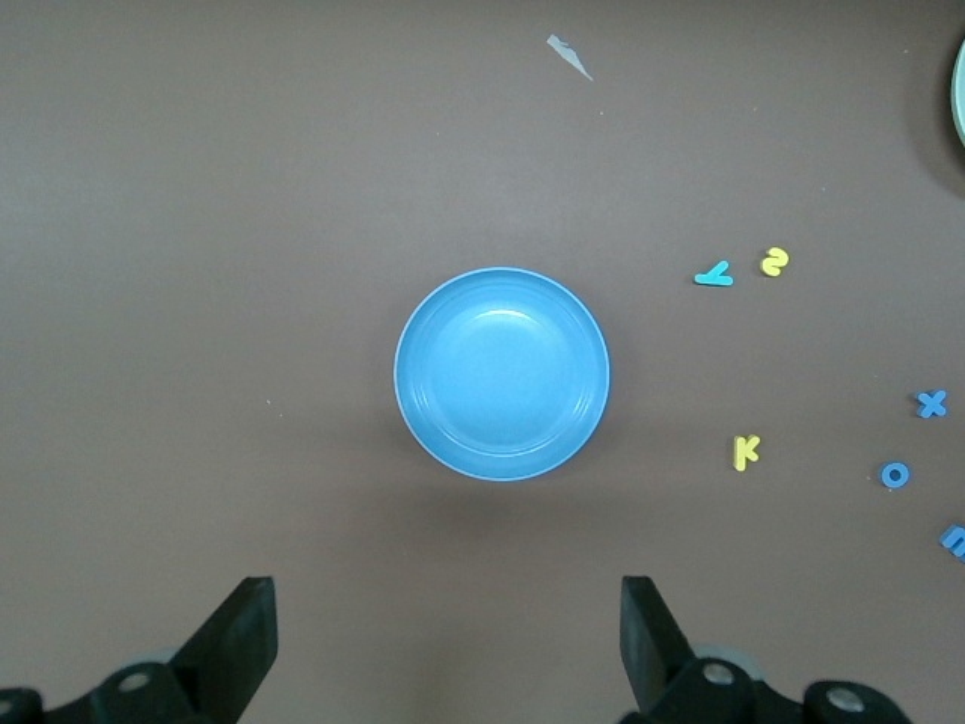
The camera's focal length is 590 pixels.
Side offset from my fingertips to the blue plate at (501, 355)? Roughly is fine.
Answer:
Right: 2 centimeters
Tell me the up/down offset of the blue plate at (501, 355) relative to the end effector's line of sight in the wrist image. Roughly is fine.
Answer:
Up: 4 centimeters
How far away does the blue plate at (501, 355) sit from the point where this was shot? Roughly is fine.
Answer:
55 centimeters
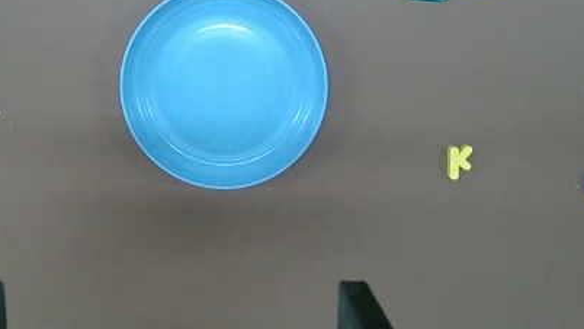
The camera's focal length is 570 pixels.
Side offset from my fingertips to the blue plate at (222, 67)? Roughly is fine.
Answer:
Right: 2 centimeters
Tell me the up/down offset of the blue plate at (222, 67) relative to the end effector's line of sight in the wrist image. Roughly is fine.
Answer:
Up: 4 centimeters
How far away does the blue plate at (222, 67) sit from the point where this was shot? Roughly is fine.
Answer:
55 centimeters
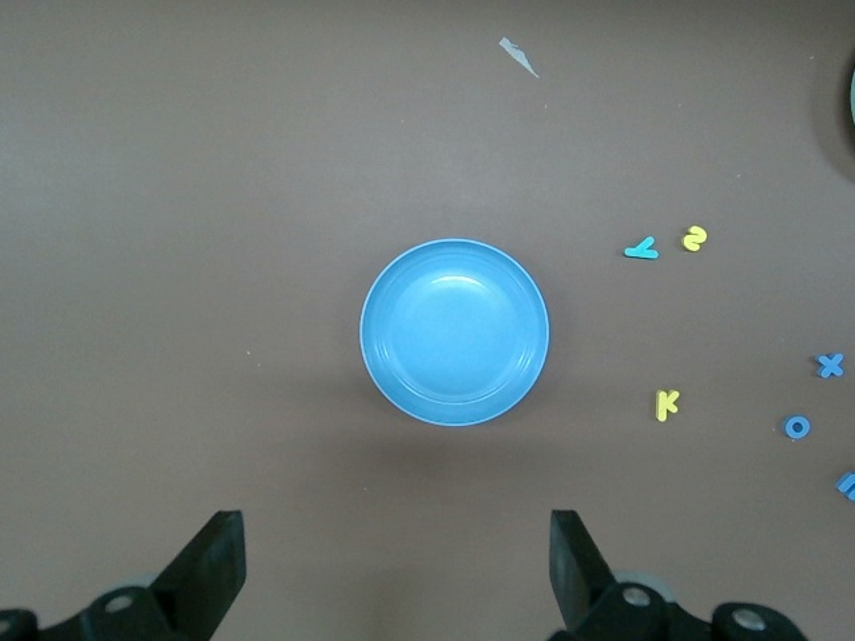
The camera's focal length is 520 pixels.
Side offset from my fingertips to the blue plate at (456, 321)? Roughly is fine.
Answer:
Right: 4 centimeters
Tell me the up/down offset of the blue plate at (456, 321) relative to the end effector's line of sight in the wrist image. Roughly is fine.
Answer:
Up: 3 centimeters
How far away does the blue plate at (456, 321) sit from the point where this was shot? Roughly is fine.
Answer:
56 centimeters
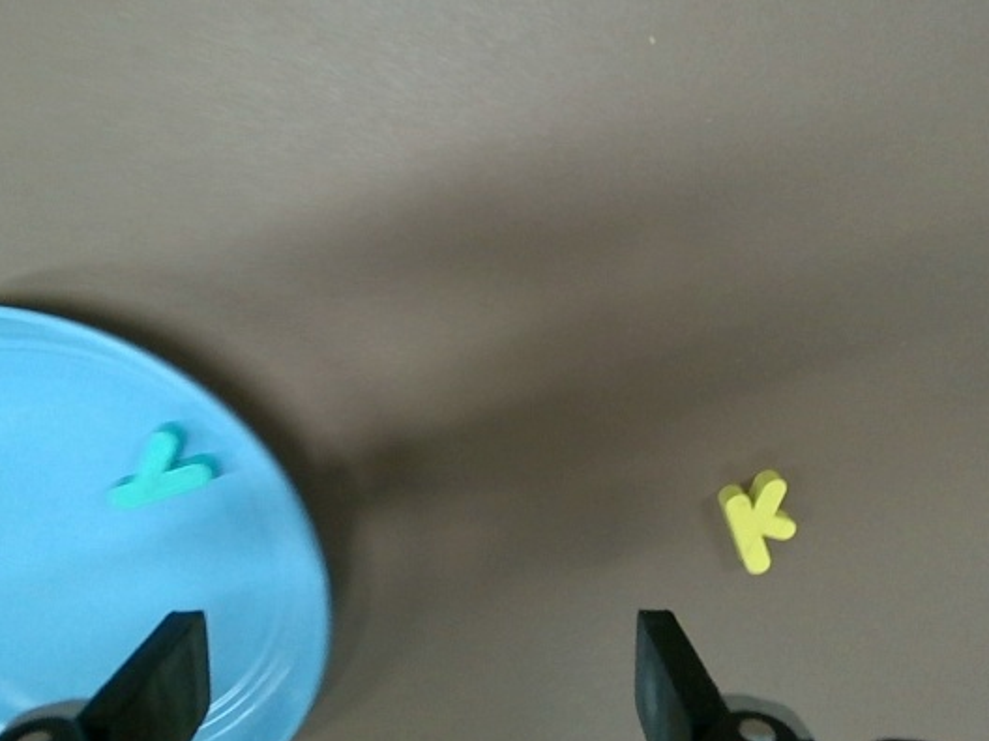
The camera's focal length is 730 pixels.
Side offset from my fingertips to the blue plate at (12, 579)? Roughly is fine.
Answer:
Left: 15 centimeters
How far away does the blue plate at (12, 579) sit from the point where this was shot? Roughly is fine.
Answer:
25 centimeters
